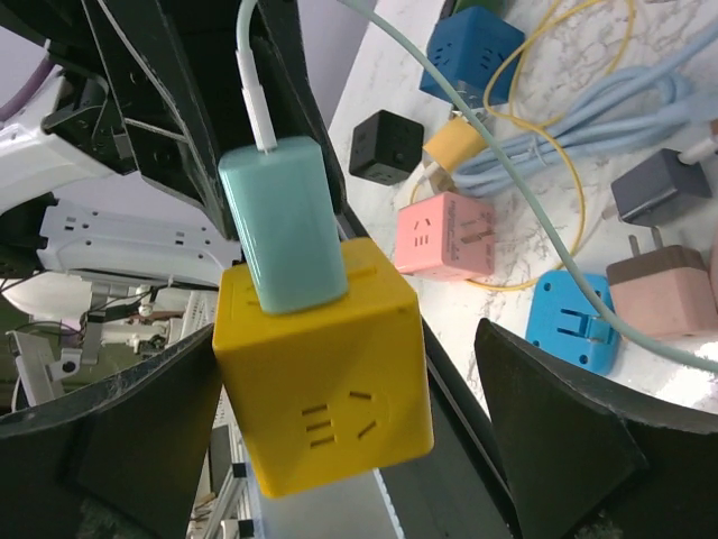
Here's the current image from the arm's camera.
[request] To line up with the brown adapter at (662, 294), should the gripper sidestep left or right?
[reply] right
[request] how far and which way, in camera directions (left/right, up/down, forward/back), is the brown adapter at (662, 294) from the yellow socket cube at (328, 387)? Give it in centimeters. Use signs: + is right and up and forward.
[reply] [+16.3, +2.1, +9.7]
